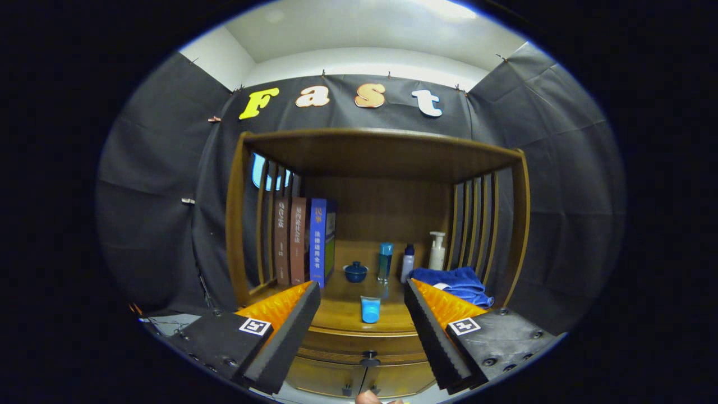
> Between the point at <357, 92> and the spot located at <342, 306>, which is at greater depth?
The point at <357, 92>.
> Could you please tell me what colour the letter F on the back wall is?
The letter F is yellow.
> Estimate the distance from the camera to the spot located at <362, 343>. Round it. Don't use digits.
Nine inches.
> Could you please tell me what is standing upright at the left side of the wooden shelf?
Those are thick books standing side by side.
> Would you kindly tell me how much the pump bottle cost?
I'm sorry, but I can't tell the price of the pump bottle from the photo.
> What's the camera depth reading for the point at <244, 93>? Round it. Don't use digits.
Thirty-eight inches.
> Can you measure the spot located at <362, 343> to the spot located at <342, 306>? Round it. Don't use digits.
Five inches.
